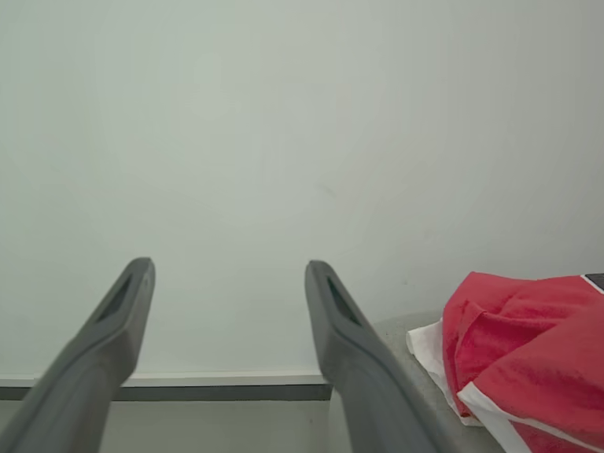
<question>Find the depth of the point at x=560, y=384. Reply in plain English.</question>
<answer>The camera sees the point at x=560, y=384 at a depth of 23.4 cm.</answer>
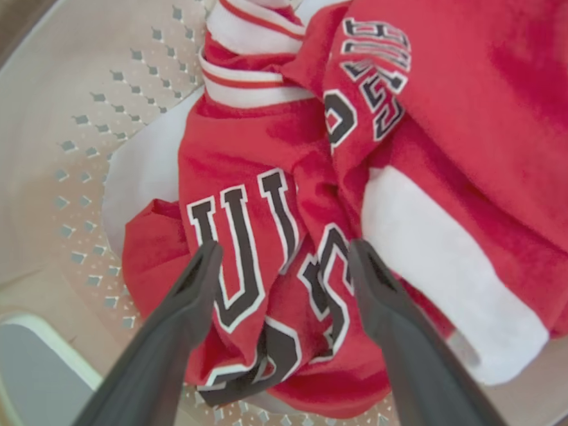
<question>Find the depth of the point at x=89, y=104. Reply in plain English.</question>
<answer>The camera sees the point at x=89, y=104 at a depth of 14.0 cm.</answer>
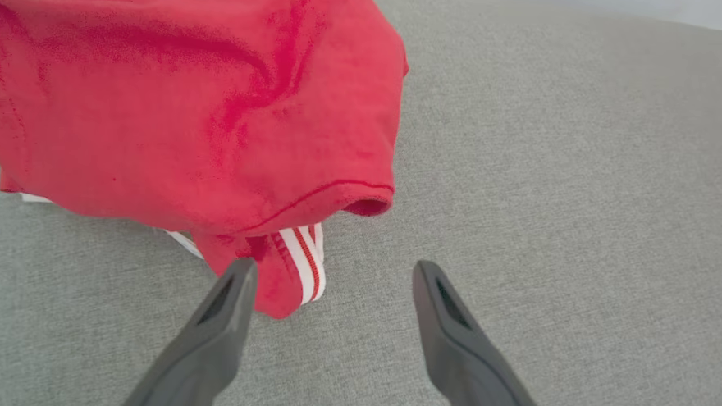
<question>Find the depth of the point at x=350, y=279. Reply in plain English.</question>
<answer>The camera sees the point at x=350, y=279 at a depth of 19.1 cm.</answer>
